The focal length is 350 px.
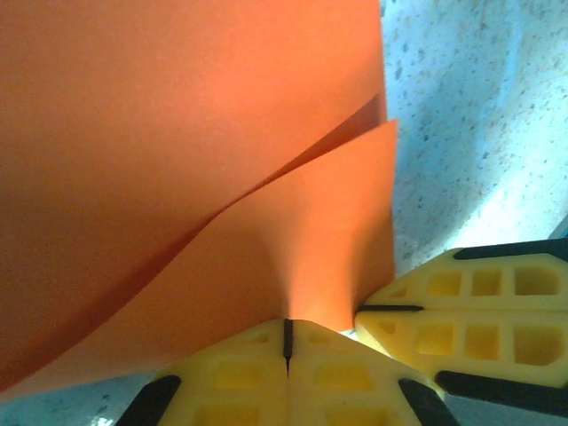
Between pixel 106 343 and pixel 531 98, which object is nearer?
pixel 106 343

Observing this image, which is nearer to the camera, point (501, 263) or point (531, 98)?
point (501, 263)

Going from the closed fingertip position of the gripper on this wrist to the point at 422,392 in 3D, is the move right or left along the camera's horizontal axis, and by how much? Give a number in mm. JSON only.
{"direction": "right", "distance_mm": 22}

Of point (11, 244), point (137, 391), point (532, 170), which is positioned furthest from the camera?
point (532, 170)

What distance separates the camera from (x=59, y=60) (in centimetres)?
4.5

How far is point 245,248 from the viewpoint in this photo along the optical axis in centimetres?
7.4

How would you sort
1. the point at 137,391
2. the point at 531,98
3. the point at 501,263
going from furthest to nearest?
1. the point at 531,98
2. the point at 501,263
3. the point at 137,391

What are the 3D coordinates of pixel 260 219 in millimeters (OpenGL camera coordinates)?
(-5, -2, -73)

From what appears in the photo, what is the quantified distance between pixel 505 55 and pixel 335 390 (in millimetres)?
126

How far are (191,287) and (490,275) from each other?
87mm

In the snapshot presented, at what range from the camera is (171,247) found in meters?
0.065

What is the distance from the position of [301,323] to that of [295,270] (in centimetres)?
1.3

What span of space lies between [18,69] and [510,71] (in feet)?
0.489

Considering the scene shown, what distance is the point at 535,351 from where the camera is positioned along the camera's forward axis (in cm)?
8.3

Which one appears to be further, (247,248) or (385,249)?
(385,249)

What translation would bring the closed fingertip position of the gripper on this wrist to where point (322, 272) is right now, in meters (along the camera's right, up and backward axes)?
(0.009, 0.018, -0.001)

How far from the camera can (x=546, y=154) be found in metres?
0.191

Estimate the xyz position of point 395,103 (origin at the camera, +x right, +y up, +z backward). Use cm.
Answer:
(3.0, 2.9, -9.2)

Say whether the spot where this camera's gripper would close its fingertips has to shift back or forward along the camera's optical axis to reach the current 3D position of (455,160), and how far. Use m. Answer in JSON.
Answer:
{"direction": "forward", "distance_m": 0.032}

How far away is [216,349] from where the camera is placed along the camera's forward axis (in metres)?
0.073

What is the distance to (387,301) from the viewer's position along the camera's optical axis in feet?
0.370

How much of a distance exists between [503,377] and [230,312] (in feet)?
0.210

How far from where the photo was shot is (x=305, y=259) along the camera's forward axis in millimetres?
87

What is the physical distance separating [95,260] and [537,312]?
100 mm

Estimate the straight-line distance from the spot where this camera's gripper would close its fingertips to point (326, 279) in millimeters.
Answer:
19

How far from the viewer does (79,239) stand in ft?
0.179

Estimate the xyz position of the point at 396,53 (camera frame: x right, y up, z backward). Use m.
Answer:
(0.028, 0.039, -0.085)
